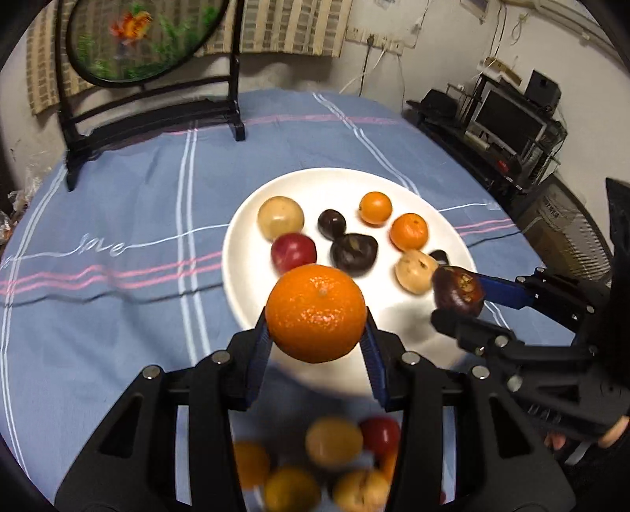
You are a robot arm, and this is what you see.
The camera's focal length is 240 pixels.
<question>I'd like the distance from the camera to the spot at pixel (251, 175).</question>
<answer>12.2 inches</answer>
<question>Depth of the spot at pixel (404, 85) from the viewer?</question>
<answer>41.3 inches</answer>
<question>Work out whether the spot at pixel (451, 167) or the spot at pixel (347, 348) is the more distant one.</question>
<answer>the spot at pixel (451, 167)</answer>
